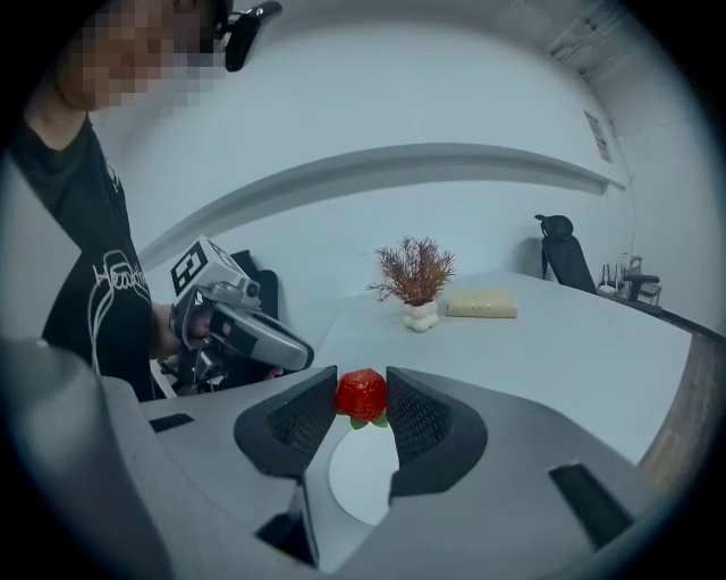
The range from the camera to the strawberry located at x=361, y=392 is 9.6 cm.
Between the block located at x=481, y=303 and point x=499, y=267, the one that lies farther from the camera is point x=499, y=267.
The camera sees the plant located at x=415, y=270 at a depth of 41.6 cm.
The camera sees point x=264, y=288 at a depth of 89.0 cm.
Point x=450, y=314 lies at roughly 51.1 cm from the camera.
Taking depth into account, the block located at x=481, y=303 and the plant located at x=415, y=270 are 24.8 cm apart.
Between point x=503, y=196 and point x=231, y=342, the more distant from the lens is point x=503, y=196.
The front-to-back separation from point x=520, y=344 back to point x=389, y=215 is 56.5 cm.
